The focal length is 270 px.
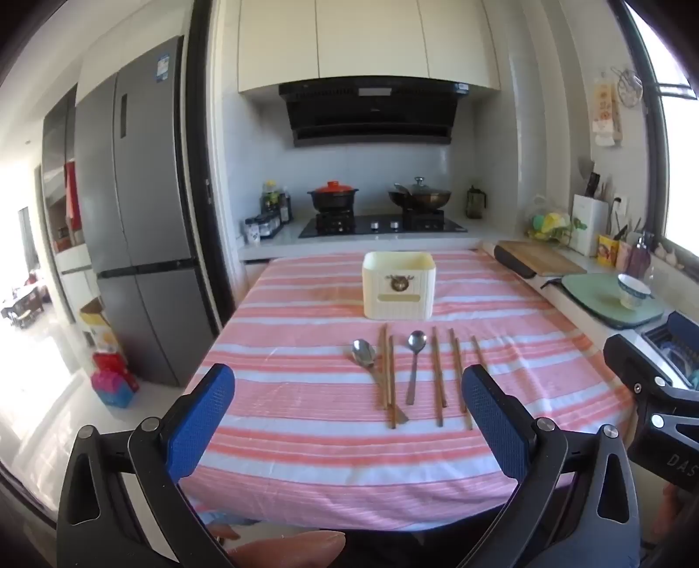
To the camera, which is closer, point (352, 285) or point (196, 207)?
point (352, 285)

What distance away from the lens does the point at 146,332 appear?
1187 mm

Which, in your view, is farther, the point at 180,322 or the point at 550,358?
the point at 180,322

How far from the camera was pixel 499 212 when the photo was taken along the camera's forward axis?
120.0 cm

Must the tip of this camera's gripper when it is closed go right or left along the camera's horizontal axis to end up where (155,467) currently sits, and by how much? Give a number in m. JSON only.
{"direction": "left", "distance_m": 0.050}

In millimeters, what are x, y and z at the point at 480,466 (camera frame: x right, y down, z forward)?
(175, 233, 265)

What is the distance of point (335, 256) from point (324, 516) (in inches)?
34.87

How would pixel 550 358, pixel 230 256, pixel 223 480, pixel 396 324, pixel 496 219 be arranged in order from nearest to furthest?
pixel 223 480
pixel 550 358
pixel 396 324
pixel 230 256
pixel 496 219

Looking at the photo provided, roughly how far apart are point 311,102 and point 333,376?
1.268m

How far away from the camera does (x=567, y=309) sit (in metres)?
0.517

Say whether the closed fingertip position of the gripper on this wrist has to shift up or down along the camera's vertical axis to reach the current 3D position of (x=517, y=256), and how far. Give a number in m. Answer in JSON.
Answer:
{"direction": "up", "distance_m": 0.144}

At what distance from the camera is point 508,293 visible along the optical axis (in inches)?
26.85

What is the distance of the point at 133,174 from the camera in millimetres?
832

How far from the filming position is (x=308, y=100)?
109.3 cm

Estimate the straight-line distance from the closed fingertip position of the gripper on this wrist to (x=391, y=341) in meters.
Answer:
0.430

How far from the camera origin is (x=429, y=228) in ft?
3.829

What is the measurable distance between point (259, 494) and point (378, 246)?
92.1 cm

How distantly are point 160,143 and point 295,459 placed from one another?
1.183 metres

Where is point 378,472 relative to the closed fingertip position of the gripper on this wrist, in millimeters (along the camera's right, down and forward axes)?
(40, 196, 151)

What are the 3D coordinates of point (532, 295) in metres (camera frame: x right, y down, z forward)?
(0.542, 0.017, 0.659)

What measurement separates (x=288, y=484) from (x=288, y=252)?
0.891m

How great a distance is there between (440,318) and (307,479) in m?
0.457

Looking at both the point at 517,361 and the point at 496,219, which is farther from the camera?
the point at 496,219

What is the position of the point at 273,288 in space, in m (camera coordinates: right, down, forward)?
(-0.225, -0.002, 0.801)

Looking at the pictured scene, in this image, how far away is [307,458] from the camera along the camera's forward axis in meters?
0.306

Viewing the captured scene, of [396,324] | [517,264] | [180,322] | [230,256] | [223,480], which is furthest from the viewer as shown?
[180,322]

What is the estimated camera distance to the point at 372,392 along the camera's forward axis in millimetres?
420
